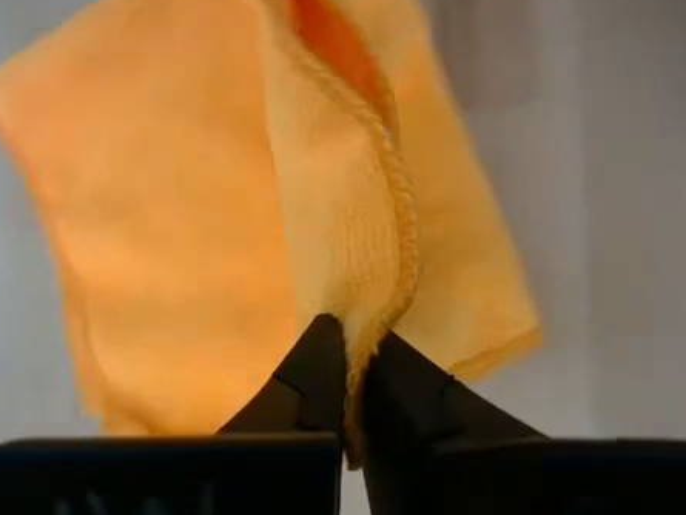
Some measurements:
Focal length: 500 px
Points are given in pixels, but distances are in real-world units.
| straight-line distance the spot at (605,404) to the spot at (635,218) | 0.063 meters. |
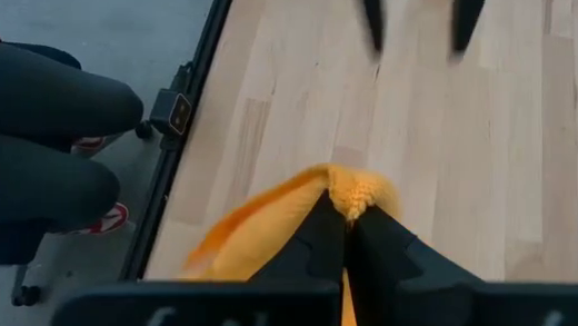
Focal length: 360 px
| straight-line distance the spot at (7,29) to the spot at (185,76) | 1.512 meters. |
